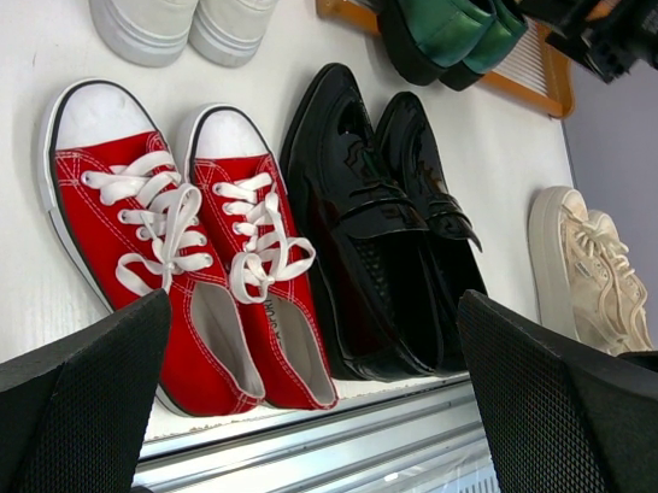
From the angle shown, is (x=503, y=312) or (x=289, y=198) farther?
(x=289, y=198)

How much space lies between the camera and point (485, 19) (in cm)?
46.9

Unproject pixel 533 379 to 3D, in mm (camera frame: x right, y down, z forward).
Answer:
(44, 28, 101)

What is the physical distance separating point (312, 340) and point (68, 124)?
22.1 cm

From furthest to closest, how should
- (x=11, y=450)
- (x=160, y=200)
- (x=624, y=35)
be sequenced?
1. (x=624, y=35)
2. (x=160, y=200)
3. (x=11, y=450)

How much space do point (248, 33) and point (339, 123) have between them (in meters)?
0.107

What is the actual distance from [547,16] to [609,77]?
0.285ft

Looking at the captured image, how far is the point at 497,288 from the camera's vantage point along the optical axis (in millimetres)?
610

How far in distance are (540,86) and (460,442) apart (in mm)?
596

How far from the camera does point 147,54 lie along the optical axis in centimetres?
36.4

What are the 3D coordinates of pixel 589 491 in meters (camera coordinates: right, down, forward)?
(0.045, 0.042, 0.081)

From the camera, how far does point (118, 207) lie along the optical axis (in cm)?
30.6

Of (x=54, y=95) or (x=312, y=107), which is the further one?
(x=312, y=107)

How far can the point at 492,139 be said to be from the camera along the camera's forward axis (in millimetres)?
669

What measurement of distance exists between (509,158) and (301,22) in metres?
0.366

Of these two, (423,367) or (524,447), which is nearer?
(524,447)

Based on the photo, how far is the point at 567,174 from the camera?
79.3 centimetres

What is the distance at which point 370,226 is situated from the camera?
1.258 feet

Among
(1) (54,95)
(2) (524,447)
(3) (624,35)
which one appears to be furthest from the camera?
(3) (624,35)

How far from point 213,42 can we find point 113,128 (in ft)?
0.433

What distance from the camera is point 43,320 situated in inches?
11.92

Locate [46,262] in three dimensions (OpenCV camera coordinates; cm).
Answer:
(-18.8, 1.0, 31.0)

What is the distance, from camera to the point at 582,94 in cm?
87.1
